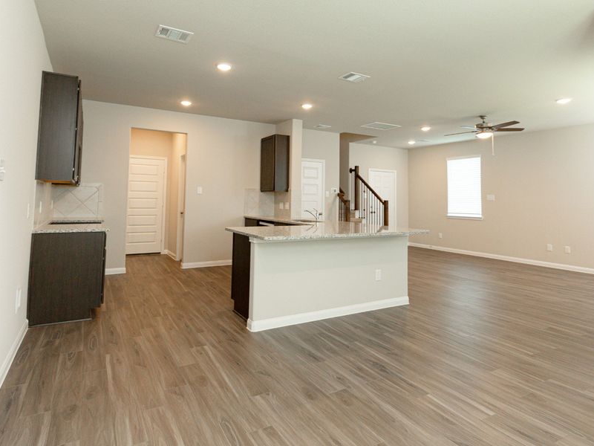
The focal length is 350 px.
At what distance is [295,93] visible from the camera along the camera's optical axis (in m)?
4.81

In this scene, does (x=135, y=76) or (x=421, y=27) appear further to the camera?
(x=135, y=76)

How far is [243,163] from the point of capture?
21.3 ft

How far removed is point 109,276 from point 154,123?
2.52m

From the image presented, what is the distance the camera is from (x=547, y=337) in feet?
10.3

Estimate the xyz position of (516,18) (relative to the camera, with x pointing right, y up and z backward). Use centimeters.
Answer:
(177, 166, -290)

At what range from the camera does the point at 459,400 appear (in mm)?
2069

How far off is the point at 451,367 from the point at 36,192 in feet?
12.6

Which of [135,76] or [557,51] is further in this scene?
[135,76]

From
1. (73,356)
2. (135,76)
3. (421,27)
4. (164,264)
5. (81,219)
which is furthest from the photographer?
(164,264)

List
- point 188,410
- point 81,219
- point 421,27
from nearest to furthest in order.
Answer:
point 188,410, point 421,27, point 81,219

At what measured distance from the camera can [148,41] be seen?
331cm

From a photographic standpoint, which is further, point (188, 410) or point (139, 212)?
point (139, 212)

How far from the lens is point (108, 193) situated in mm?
5326

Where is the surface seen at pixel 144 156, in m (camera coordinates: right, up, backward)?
(-3.30, 1.43, -7.47)

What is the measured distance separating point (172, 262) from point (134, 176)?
222cm

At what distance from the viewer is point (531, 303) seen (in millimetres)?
4264

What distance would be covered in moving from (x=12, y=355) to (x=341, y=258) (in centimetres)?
280

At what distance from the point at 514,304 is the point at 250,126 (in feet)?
16.3

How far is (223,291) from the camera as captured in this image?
4.52 meters

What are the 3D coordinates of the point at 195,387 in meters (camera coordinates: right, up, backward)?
(-0.62, -1.00, -2.12)

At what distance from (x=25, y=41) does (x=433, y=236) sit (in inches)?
353

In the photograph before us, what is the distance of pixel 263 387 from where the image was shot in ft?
7.06
